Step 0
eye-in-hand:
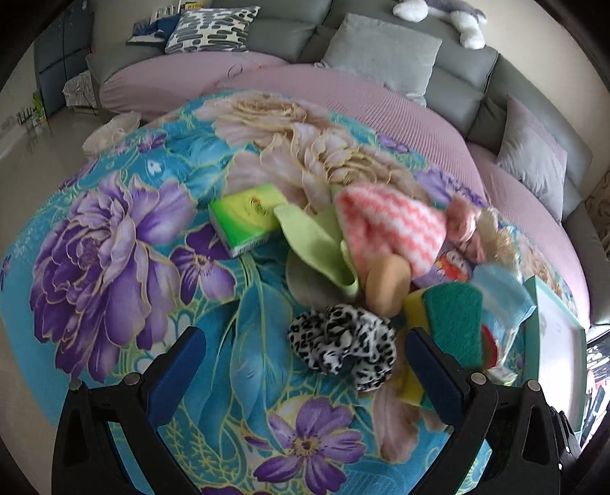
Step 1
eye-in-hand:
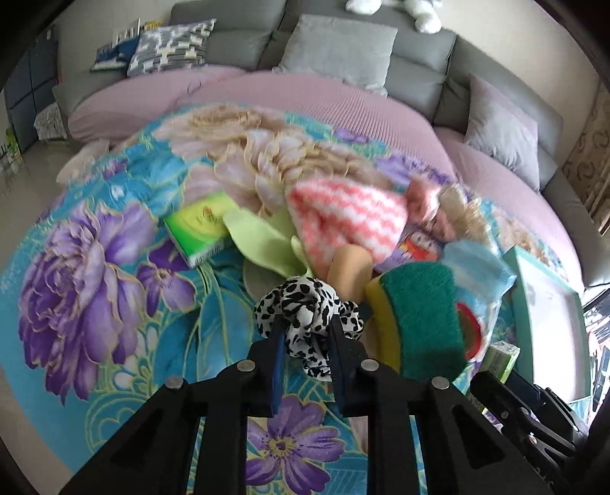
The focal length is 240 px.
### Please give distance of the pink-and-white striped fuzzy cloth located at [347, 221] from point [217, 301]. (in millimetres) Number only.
119

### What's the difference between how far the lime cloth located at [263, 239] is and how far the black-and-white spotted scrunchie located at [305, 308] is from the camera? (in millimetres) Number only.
70

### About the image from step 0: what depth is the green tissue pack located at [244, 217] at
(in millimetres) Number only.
179

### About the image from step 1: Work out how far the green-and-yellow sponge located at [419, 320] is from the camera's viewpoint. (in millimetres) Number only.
143

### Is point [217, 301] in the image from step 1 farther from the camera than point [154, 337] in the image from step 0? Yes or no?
yes

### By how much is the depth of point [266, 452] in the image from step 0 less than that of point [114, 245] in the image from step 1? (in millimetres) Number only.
58

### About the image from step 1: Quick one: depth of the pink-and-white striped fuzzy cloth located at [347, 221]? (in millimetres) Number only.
183

